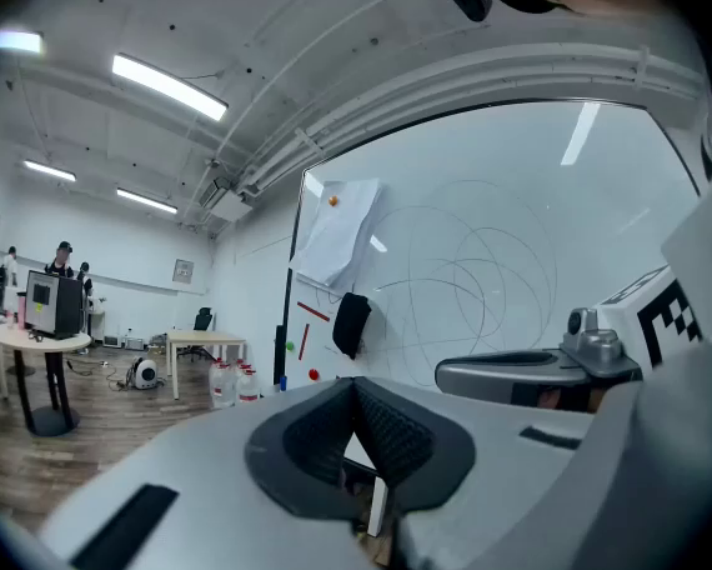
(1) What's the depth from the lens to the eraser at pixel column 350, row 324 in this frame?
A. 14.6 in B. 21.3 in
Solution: A
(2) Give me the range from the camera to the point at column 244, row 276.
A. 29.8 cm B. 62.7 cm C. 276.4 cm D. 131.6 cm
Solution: C
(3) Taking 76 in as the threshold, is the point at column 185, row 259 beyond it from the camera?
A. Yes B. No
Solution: A
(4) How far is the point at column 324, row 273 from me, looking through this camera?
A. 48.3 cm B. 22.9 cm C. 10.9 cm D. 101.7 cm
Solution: A
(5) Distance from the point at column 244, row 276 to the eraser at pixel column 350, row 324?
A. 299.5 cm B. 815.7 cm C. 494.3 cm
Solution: A
